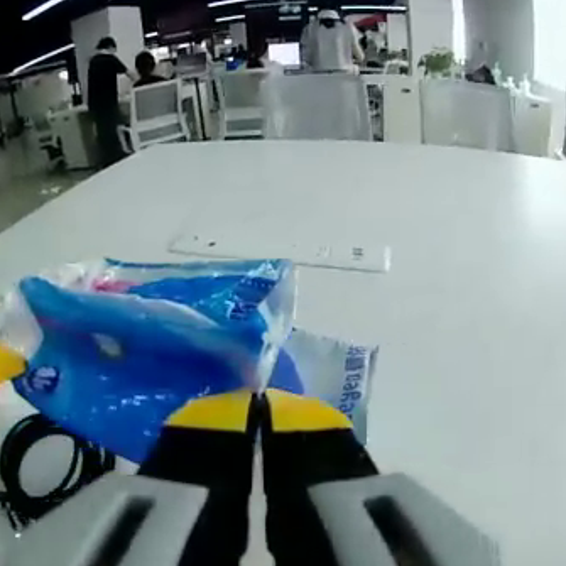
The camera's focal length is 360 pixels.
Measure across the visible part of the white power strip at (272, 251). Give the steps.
Real size ≈ 30.4 cm
Endpoints: (169, 246), (389, 258)
Size in pixels = √((389 - 169)² + (258 - 246)²) = 220 px
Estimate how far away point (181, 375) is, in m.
0.134
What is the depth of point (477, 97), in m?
1.157
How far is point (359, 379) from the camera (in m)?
0.249
